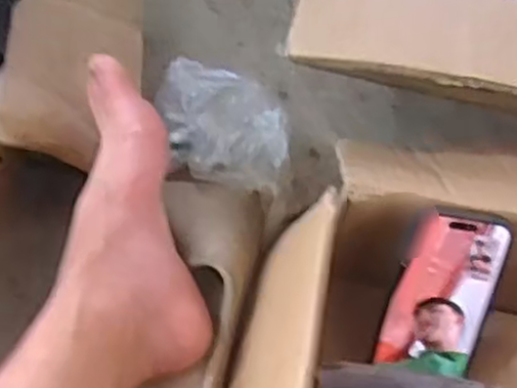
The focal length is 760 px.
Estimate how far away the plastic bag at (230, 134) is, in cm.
64.4
